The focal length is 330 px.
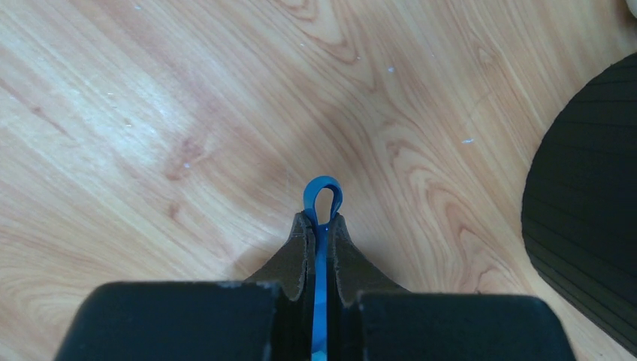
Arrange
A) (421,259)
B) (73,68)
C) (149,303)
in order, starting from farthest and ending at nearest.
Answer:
(421,259), (73,68), (149,303)

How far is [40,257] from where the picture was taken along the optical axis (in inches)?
6.68

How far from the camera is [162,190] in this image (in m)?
0.171

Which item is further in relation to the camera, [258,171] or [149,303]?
[258,171]

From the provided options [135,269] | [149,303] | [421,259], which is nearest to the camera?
[149,303]

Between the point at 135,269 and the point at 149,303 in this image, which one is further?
the point at 135,269

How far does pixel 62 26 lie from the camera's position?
0.144 m

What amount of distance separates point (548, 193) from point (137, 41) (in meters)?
0.238

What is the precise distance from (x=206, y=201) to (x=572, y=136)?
21.0cm

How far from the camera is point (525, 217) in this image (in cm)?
21.2

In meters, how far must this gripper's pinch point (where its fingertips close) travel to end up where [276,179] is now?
0.044

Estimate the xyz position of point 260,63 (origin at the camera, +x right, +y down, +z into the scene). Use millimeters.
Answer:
(-32, -60, 162)

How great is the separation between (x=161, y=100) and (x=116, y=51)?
0.028 meters

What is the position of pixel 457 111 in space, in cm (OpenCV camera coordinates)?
(7.7, -4.2, 18.7)

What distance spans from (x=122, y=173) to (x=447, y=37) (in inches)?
7.30

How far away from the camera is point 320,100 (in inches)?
6.77

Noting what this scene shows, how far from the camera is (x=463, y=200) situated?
0.204 m

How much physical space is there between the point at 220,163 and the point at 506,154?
0.171 metres

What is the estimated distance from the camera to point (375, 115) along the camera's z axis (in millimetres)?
179

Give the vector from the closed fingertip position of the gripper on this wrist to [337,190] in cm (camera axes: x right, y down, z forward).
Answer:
(0.8, -1.4, 0.9)

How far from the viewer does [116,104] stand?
156 mm

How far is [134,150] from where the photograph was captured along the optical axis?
16.3 centimetres

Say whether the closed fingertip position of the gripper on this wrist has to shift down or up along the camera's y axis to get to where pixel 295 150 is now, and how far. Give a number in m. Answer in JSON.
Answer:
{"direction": "up", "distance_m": 0.035}

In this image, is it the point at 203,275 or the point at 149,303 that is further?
the point at 203,275

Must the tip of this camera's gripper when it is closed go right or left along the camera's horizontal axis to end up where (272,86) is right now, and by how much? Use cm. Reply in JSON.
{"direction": "left", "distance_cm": 2.5}

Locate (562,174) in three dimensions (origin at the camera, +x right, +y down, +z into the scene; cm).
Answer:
(13.8, -0.6, 18.6)

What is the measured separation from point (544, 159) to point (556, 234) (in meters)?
0.046
